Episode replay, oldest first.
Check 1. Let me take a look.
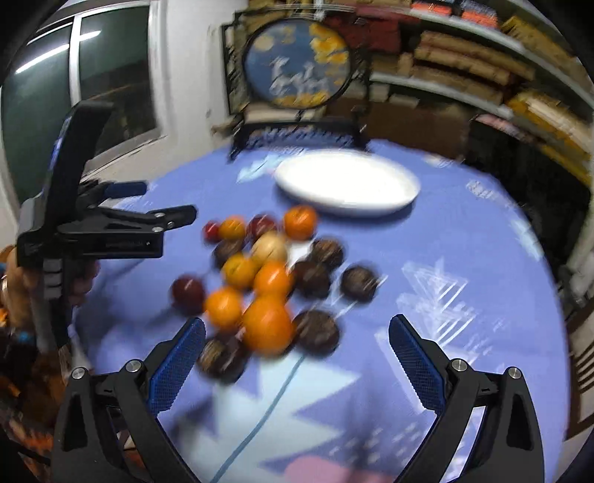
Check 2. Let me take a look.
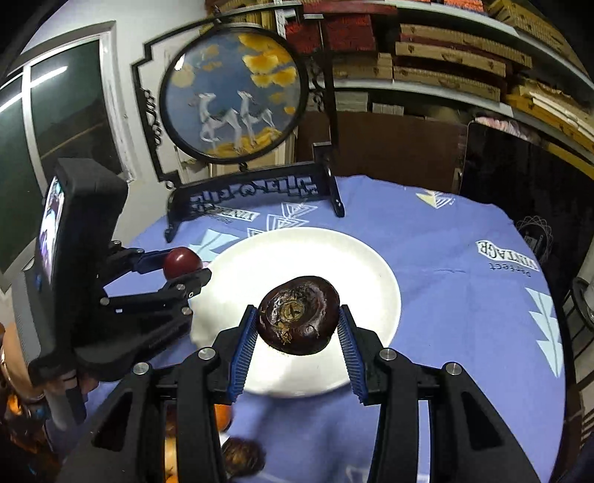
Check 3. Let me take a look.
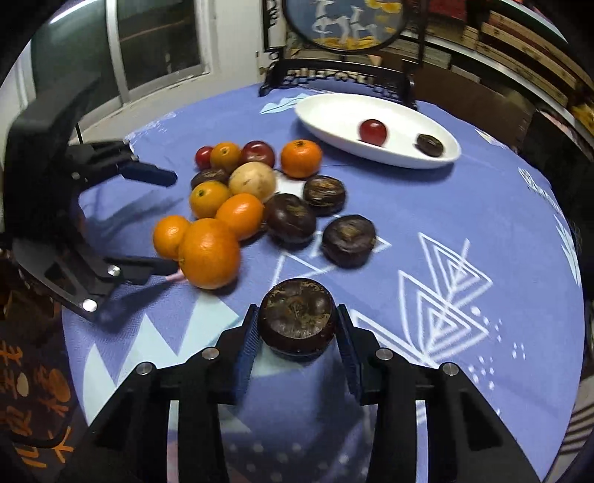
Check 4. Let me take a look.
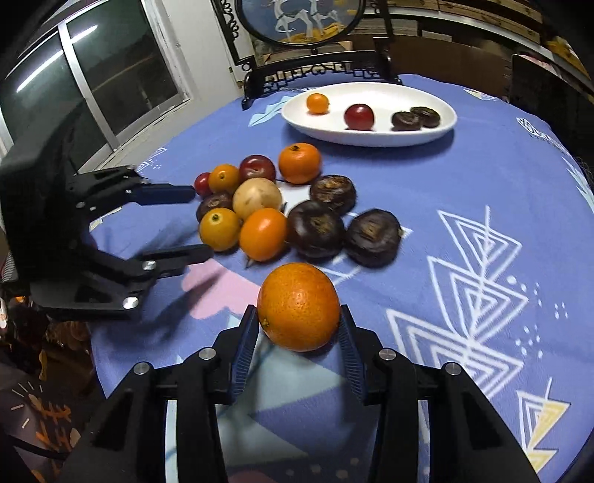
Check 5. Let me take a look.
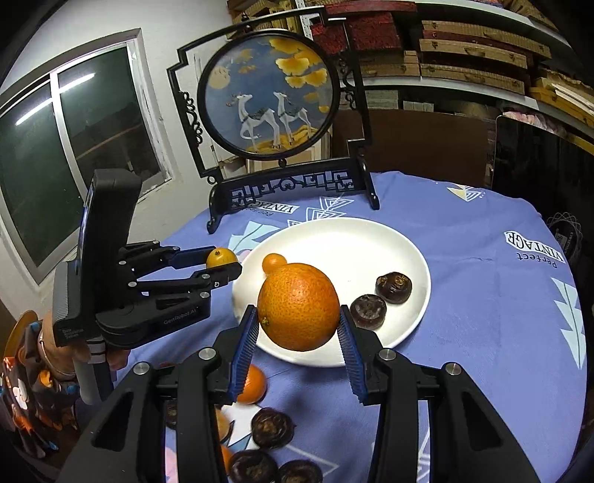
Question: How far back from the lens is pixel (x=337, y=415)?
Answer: Around 0.175 meters.

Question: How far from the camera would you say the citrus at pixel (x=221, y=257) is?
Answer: Looks like 0.215 meters.

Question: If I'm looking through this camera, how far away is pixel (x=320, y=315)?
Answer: 0.103 meters.

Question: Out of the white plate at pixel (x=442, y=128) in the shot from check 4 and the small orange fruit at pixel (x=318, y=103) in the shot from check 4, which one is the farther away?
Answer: The small orange fruit is deeper.

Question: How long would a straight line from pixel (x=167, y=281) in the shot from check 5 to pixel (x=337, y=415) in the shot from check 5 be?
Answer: approx 0.190 meters

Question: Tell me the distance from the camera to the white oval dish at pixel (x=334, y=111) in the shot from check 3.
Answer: The white oval dish at pixel (x=334, y=111) in the shot from check 3 sits about 0.339 meters away.

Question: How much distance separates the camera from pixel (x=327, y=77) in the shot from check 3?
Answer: 0.456 meters from the camera.

